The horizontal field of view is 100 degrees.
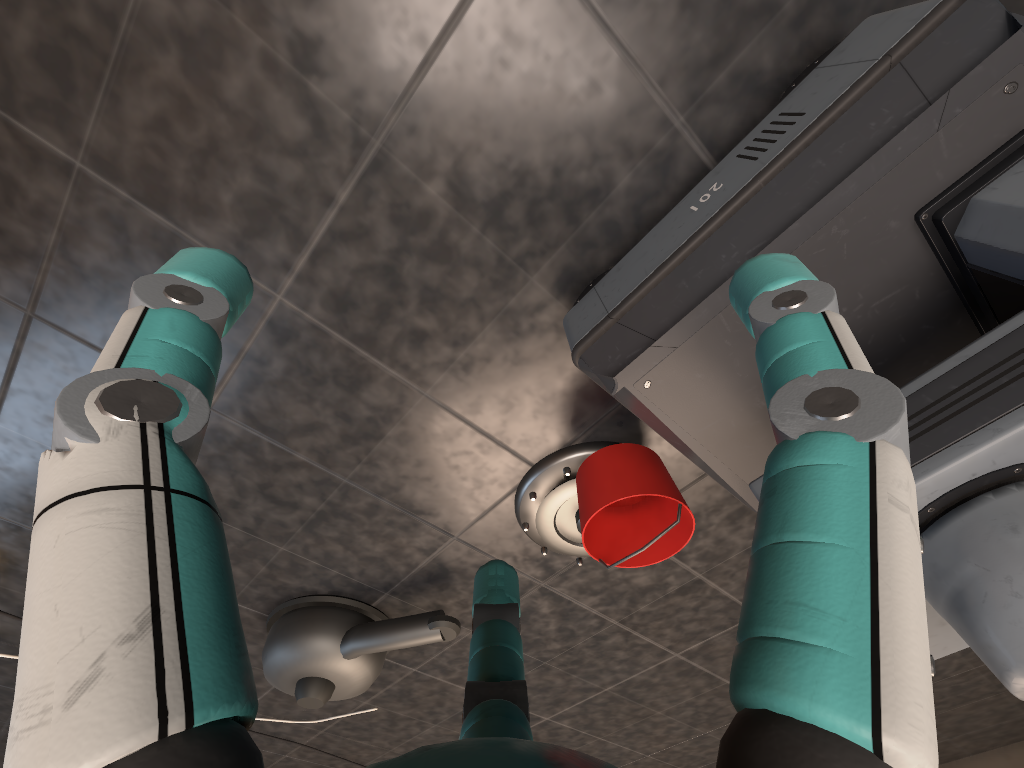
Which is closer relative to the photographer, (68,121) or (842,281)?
(842,281)

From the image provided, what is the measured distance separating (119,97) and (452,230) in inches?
18.10

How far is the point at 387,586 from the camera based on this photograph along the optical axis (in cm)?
115.5

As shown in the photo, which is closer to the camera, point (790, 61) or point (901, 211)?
point (901, 211)

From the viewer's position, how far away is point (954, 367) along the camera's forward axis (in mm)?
347

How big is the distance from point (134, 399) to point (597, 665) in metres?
1.669

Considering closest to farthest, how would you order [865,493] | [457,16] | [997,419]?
[865,493], [997,419], [457,16]

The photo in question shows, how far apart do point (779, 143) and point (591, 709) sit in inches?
72.33

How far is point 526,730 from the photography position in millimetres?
110

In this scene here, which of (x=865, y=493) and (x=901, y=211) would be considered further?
(x=901, y=211)

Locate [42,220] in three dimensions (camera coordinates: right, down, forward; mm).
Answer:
(-706, -246, 647)

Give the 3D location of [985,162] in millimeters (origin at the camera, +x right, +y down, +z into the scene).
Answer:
(440, -206, 400)

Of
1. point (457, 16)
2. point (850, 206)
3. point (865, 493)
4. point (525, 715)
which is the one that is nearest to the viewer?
point (865, 493)

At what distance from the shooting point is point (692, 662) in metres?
1.419

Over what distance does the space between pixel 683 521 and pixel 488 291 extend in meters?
0.549

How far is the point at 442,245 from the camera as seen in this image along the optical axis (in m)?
0.682

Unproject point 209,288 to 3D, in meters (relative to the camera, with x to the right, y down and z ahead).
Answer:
(-0.066, -0.021, 0.094)

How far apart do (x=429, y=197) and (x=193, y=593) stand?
0.673 m

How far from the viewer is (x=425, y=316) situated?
745 mm

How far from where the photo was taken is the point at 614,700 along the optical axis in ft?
5.095

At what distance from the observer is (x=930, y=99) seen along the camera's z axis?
1.291ft

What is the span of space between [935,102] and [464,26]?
1.650ft

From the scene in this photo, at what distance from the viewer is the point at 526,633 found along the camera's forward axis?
4.258 ft
